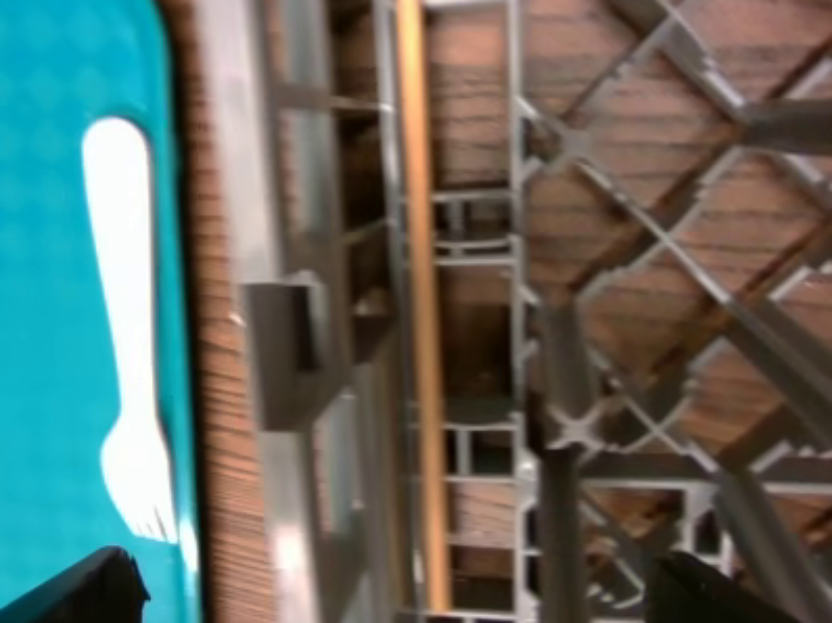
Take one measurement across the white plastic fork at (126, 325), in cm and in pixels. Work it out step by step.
True size ≈ 15.7 cm
Endpoints: (112, 117), (141, 536)
Apparent size = √((141 − 112)² + (536 − 117)²) = 420 px
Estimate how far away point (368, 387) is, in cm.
17.2
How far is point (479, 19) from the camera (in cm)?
18.9
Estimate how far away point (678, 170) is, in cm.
19.4
